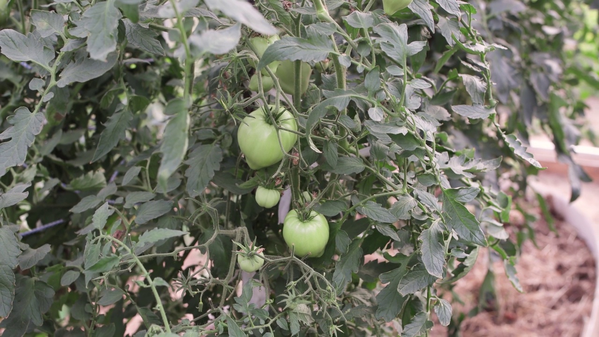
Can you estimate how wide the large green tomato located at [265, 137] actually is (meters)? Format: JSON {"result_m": 0.073}
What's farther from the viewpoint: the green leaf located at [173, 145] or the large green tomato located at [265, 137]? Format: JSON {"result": "large green tomato"}
